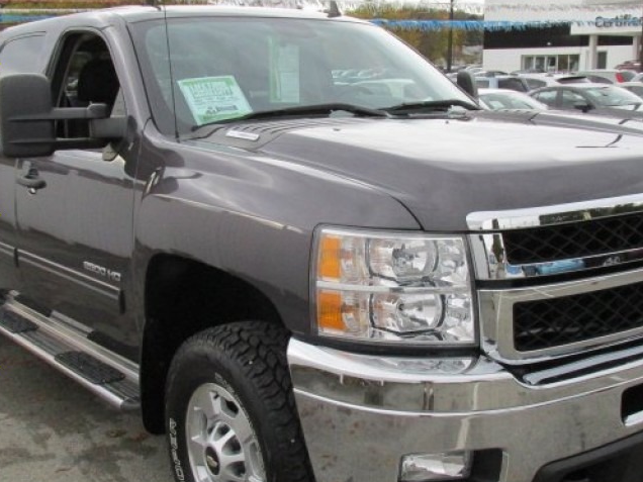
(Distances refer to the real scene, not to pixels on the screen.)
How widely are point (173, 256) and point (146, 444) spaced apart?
4.92ft

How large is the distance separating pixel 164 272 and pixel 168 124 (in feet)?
1.97

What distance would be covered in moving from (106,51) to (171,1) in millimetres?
24459

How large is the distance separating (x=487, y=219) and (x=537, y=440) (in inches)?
24.1

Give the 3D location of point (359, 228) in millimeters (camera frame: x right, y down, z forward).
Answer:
(106, -34, 2427)

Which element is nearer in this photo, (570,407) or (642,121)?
(570,407)

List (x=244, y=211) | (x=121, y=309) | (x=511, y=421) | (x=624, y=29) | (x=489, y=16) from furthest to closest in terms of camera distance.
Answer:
(x=489, y=16) → (x=624, y=29) → (x=121, y=309) → (x=244, y=211) → (x=511, y=421)

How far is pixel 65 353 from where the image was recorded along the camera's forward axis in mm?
4151

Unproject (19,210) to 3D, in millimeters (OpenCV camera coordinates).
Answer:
(-1518, -152, 4324)

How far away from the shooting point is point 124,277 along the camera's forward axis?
135 inches

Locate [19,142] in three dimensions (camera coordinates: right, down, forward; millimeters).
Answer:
(-1146, -372, 3268)

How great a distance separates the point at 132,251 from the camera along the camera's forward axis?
335cm

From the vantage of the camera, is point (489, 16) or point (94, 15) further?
point (489, 16)

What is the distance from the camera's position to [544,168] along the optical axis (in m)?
2.57

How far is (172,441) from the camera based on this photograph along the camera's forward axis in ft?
10.5

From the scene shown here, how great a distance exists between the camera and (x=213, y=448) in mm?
2969

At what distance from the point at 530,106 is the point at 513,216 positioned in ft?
48.4

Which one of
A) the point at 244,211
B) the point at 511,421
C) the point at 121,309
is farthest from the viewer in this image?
the point at 121,309

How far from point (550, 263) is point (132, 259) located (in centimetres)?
166

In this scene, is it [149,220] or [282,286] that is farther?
[149,220]

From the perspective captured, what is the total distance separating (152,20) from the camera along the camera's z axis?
12.4ft

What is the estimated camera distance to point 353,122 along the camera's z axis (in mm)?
3365

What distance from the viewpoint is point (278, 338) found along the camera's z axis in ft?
9.15
